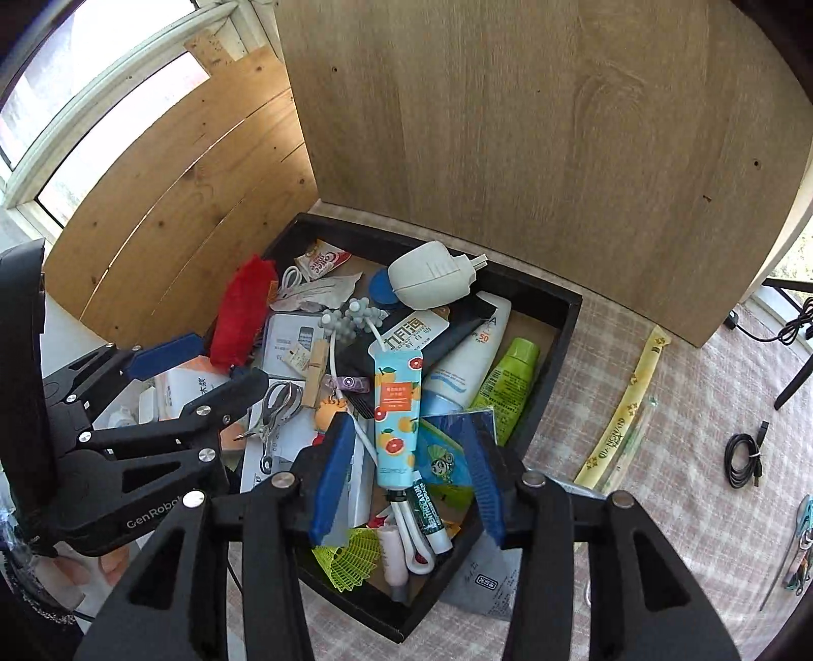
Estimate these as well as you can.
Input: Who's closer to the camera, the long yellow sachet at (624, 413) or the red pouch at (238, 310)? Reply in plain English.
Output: In the comparison between the long yellow sachet at (624, 413) and the red pouch at (238, 310), the closer to the camera is the long yellow sachet.
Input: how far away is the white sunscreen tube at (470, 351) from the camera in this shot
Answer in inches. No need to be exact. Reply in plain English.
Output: From the lens, the white sunscreen tube at (470, 351) is about 10 inches away.
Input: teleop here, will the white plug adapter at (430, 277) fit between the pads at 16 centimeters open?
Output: Yes.
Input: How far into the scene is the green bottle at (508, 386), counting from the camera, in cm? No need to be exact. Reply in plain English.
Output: The estimated depth of the green bottle at (508, 386) from the camera is 25 centimeters.
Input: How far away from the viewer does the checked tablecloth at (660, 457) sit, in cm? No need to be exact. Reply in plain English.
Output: The checked tablecloth at (660, 457) has a depth from the camera of 20 centimeters.
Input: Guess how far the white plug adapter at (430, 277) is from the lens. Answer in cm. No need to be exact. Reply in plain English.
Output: Seen from the camera, the white plug adapter at (430, 277) lies at a depth of 24 centimeters.
